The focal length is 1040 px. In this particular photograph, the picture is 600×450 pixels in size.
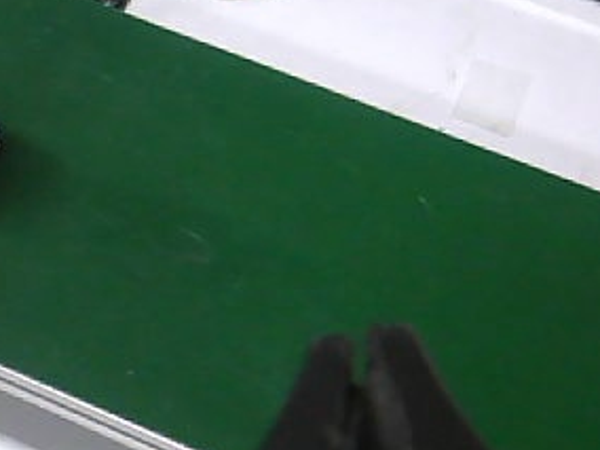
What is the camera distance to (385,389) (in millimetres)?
98

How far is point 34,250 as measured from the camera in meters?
0.359

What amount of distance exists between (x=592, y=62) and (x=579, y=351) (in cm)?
20.7

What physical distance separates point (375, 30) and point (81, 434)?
0.258 meters

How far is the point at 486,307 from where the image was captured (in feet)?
1.170

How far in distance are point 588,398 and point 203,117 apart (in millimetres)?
170

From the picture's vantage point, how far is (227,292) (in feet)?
1.163

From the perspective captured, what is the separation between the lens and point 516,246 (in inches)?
14.54

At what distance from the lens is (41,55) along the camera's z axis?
404 millimetres

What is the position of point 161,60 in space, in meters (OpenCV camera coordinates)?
(-0.054, -0.064, 0.405)

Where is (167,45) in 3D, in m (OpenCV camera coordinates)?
(-0.052, -0.071, 0.409)

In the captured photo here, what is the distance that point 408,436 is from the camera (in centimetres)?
8.9

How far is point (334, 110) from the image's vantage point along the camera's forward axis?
39.6cm

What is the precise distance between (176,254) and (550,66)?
23.7 cm

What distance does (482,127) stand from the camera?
48.0 centimetres

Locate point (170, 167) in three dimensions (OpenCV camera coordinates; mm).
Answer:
(-47, -21, 380)
